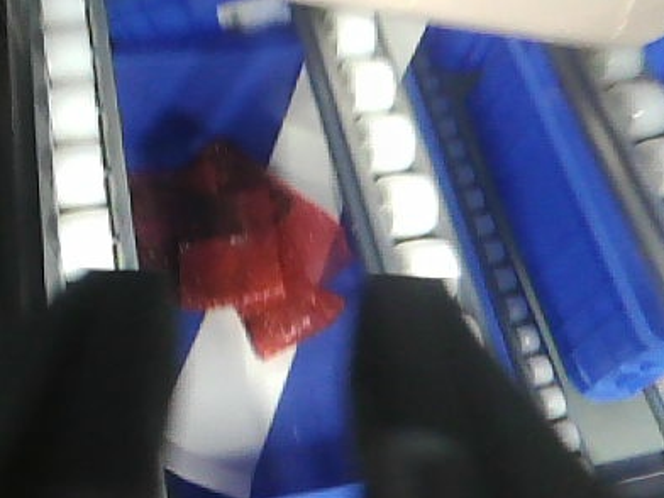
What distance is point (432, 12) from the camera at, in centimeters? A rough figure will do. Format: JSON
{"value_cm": 41}

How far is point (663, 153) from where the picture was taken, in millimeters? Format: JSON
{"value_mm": 428}

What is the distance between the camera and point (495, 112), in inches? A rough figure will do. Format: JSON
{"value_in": 37}

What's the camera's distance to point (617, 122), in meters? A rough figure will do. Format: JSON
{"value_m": 0.44}

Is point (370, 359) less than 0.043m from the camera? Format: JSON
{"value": false}

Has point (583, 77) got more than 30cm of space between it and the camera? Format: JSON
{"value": true}

